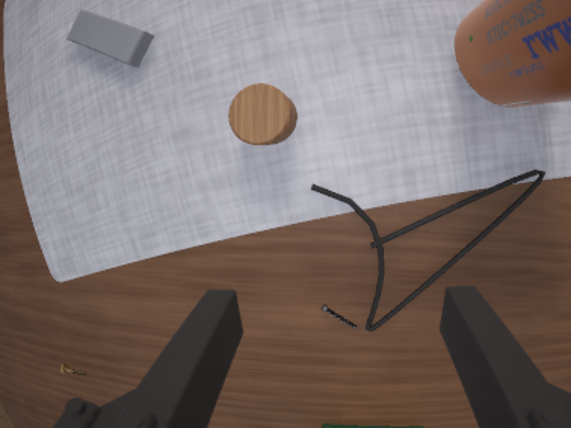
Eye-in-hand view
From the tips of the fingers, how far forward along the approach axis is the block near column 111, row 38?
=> Roughly 0.102 metres.
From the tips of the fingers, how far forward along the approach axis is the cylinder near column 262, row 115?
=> Roughly 0.080 metres.
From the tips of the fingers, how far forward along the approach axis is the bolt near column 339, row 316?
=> Roughly 0.100 metres.
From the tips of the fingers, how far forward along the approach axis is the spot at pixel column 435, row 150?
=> Roughly 0.110 metres.
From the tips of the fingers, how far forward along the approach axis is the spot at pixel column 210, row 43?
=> Roughly 0.114 metres.
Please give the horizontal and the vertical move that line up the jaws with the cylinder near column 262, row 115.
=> Left 0.038 metres, up 0.059 metres.
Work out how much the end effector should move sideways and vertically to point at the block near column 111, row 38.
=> Left 0.143 metres, up 0.124 metres.
